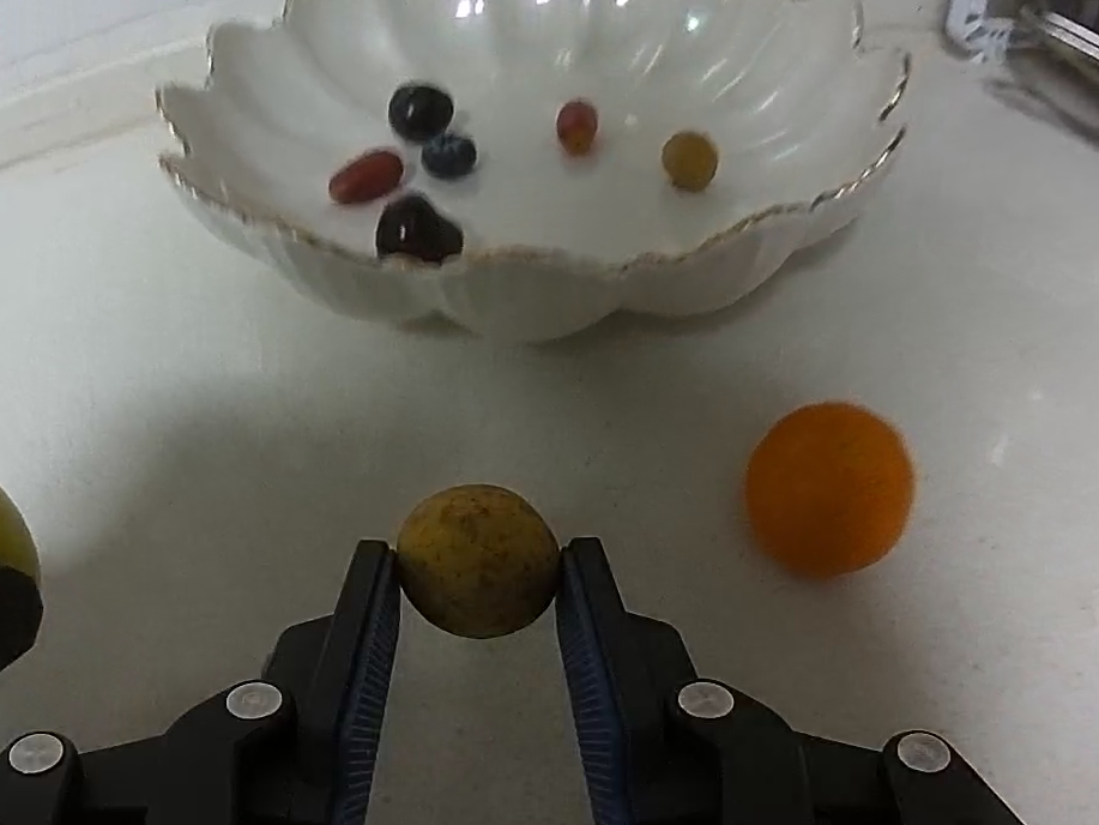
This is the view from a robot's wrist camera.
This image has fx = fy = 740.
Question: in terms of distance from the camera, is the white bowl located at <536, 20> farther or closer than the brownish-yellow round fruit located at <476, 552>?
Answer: Farther.

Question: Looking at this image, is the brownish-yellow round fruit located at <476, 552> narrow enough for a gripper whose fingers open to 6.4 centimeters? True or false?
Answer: True.

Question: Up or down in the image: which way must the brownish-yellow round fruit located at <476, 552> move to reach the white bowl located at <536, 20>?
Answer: Up.

